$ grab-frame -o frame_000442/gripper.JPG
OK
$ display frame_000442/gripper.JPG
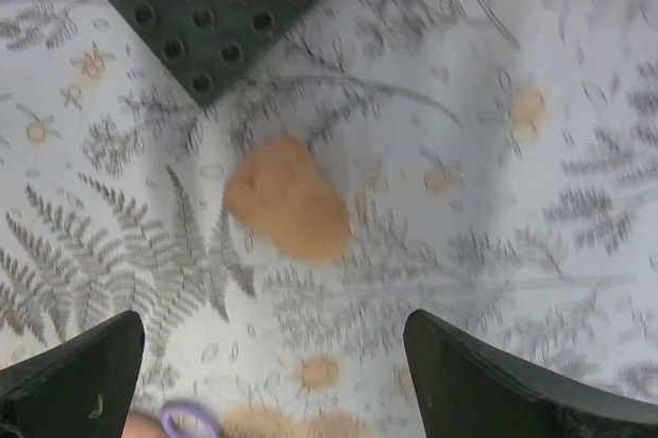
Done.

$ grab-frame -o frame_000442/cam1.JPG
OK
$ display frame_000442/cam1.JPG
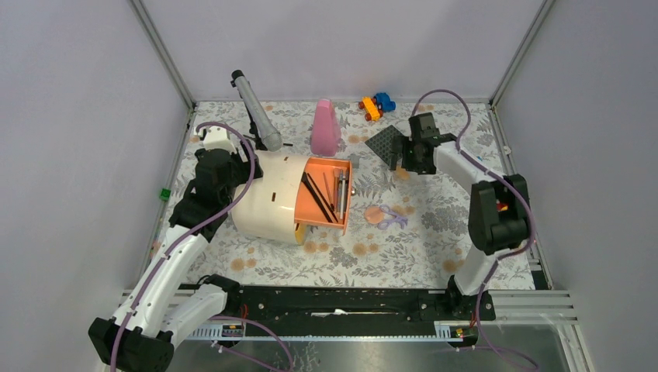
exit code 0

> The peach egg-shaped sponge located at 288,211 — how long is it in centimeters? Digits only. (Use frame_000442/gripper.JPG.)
5.1
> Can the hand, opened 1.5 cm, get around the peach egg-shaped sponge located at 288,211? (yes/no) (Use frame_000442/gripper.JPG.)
No
